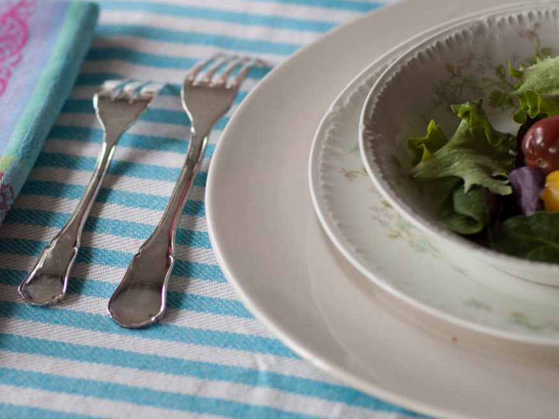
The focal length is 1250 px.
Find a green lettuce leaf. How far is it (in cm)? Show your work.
Pixel: (473, 154)
Edges: (412, 170), (515, 142)
Apparent size = √((515 - 412)² + (170 - 142)²) = 107 px
Actual size ≈ 3.9 cm
Depth = focal length × actual size / apparent size = 1250 × 3.9 / 107 = 45.6 cm
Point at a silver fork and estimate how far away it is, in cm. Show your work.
Pixel: (161, 241)
Edges: (130, 326), (224, 56)
Apparent size = √((224 - 130)² + (326 - 56)²) = 286 px
Actual size ≈ 11.5 cm
Depth = focal length × actual size / apparent size = 1250 × 11.5 / 286 = 50.3 cm
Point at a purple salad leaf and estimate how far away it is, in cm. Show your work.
Pixel: (528, 188)
Edges: (524, 166), (532, 213)
Apparent size = √((532 - 524)² + (213 - 166)²) = 48 px
Actual size ≈ 1.7 cm
Depth = focal length × actual size / apparent size = 1250 × 1.7 / 48 = 44.3 cm
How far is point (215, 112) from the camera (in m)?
0.558
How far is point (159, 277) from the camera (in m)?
0.475
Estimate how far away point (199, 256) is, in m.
0.495
